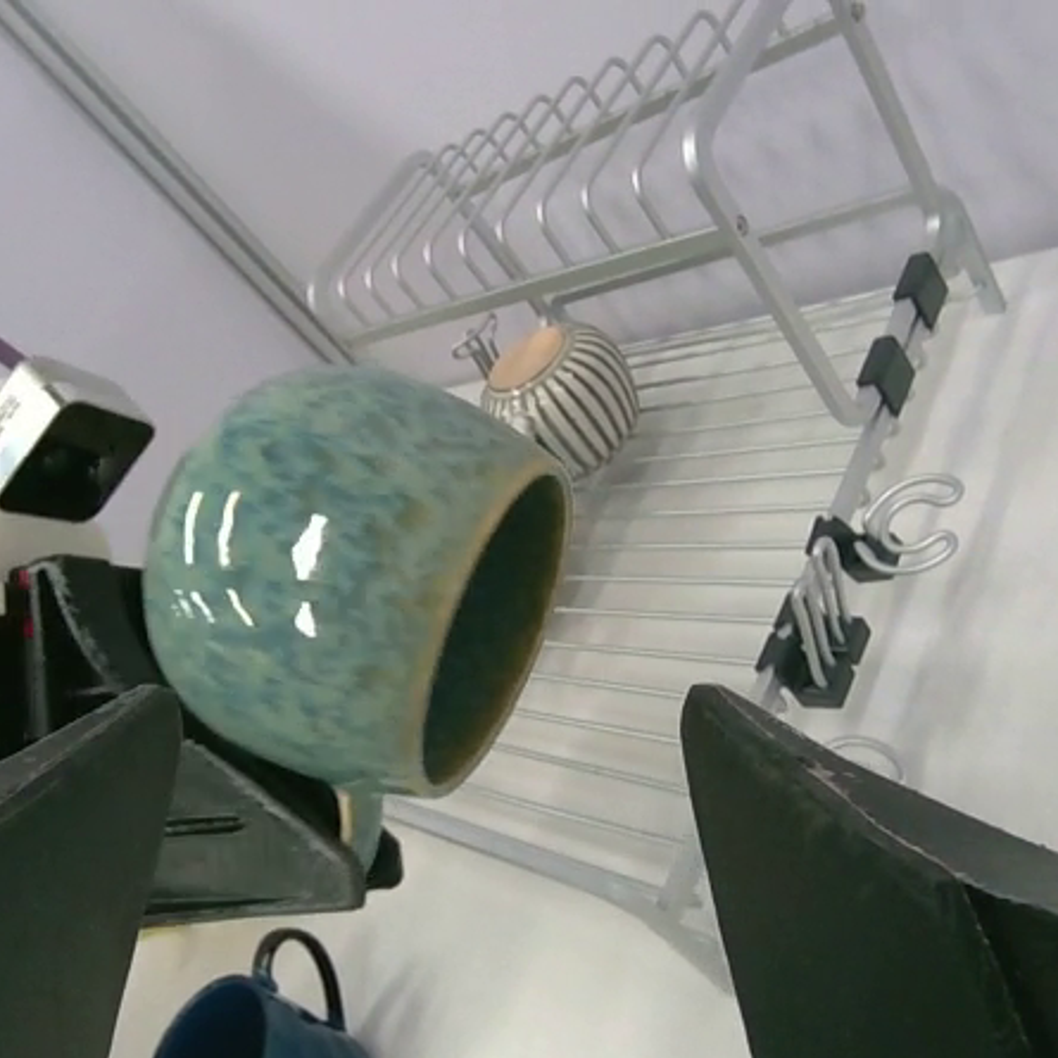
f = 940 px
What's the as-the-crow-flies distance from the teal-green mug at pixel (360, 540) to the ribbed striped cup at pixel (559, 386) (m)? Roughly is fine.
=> 0.42 m
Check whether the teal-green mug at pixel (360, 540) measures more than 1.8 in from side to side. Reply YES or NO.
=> YES
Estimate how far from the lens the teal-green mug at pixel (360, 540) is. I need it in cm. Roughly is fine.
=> 20 cm
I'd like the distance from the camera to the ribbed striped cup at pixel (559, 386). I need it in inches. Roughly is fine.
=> 23 in
